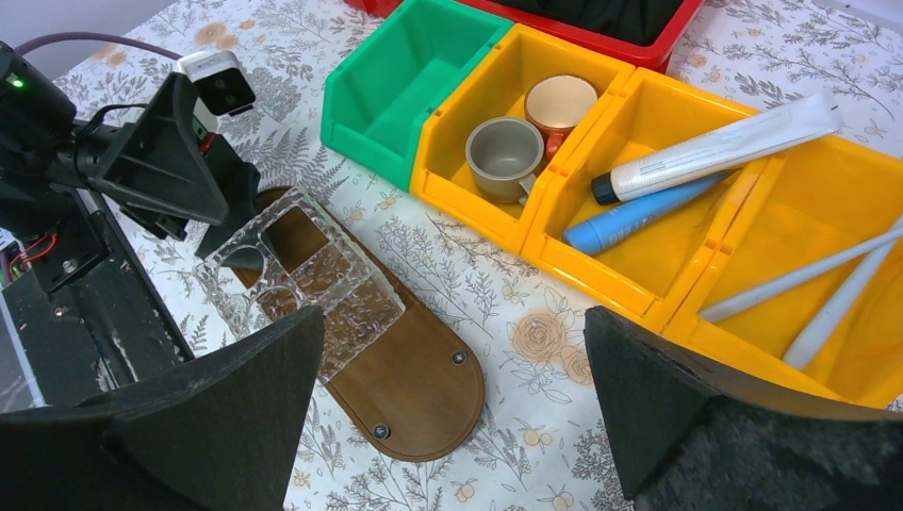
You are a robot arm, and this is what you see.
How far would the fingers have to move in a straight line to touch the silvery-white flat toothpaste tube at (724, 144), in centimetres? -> Roughly 28.6 cm.
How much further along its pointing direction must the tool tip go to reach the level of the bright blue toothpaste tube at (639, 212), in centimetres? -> Approx. 18.4 cm.
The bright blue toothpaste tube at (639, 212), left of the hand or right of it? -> Right, as far as I can tell.
